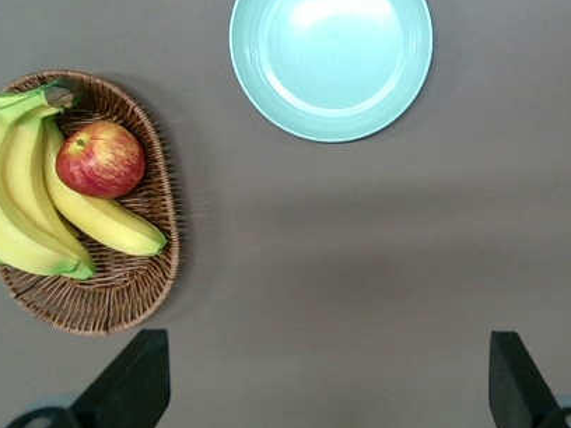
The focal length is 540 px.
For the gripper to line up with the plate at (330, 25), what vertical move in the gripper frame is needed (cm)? Up: 14.0 cm.
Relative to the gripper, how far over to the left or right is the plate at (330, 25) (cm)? Left: 2.5 cm.
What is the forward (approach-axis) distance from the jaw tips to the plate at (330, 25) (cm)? 39.1 cm.
